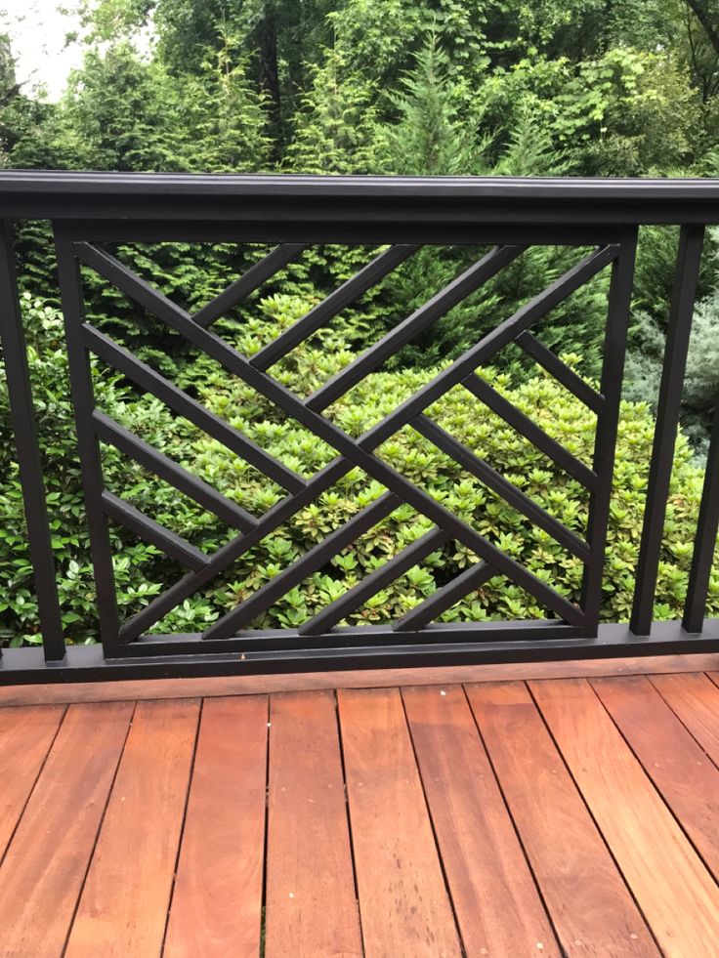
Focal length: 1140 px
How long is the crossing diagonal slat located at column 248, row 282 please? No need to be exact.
0.2 m
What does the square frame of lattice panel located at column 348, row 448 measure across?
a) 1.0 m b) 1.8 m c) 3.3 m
a
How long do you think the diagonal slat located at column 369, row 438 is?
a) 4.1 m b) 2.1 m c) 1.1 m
c
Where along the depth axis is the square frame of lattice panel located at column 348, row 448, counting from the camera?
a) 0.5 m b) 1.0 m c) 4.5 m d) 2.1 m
d
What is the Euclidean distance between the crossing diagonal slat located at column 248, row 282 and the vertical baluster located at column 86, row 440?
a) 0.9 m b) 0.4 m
b
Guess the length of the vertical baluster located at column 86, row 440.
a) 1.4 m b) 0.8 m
b
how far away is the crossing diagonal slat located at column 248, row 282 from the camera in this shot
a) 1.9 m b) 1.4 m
a
